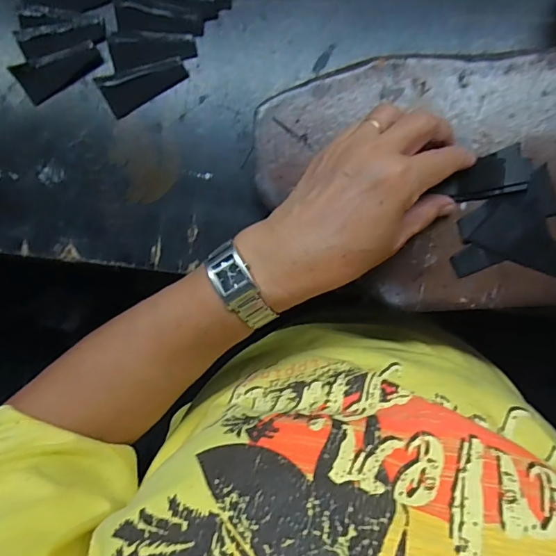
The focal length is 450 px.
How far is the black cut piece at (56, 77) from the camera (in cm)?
34.7
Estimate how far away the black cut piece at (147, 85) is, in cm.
34.1
